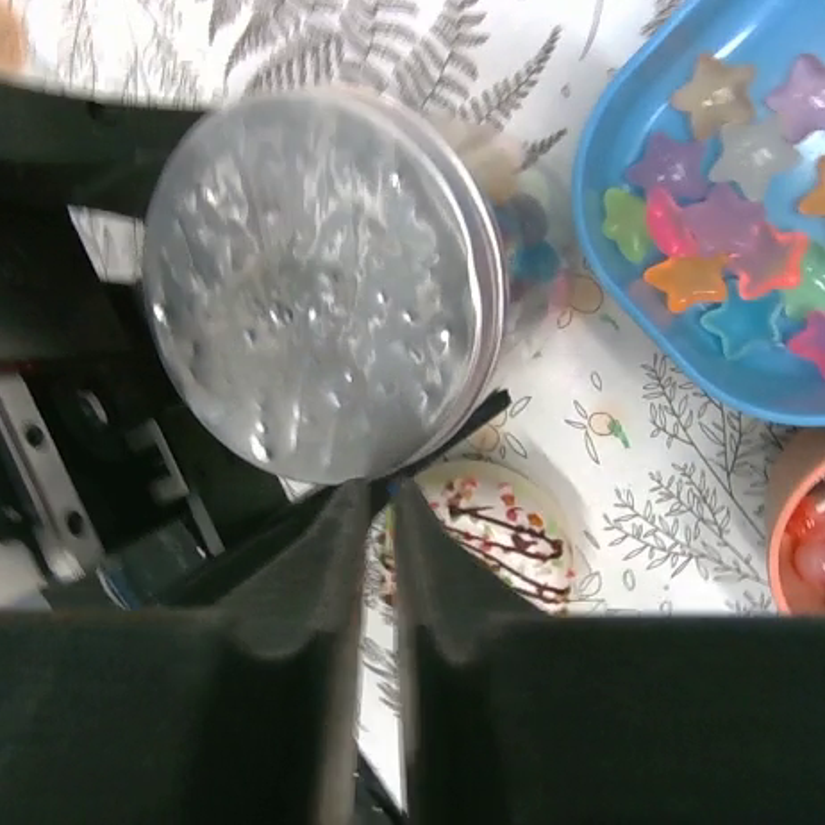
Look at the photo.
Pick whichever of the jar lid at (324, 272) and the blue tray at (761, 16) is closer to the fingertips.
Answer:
Of the jar lid at (324, 272) and the blue tray, the manipulator's fingertips sit nearer to the jar lid.
